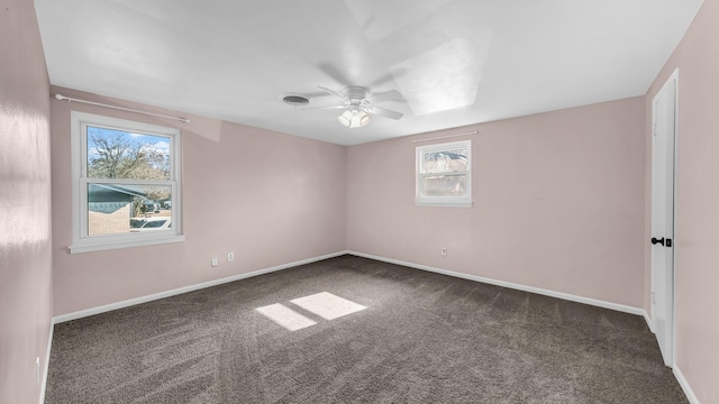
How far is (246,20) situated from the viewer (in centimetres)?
177

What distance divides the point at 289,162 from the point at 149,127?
1971mm

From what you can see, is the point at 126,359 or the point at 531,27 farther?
the point at 126,359

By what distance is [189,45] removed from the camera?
2051mm

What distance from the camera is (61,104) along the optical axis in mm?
2822

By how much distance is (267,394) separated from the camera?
6.03 ft

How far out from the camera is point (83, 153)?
118 inches

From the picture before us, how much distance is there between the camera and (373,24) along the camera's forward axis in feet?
5.83

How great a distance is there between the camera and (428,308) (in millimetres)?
3223

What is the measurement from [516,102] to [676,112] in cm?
138

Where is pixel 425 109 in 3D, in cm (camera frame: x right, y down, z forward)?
(78, -110, 343)

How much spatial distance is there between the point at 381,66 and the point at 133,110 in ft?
9.40

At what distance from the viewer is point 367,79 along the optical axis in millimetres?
2578

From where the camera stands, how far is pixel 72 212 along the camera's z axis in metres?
2.87

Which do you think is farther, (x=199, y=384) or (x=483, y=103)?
(x=483, y=103)

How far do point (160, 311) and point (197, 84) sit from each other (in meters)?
2.38

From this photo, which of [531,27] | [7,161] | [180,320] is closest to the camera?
[7,161]

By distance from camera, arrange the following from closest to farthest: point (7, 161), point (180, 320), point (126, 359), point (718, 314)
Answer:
point (7, 161) < point (718, 314) < point (126, 359) < point (180, 320)

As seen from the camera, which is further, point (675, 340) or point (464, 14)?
point (675, 340)

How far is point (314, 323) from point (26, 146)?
93.3 inches

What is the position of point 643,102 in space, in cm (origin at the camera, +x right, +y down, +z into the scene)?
(292, -102, 297)

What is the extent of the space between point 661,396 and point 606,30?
234cm

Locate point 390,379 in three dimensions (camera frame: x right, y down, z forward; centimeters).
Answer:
(21, 122, 198)
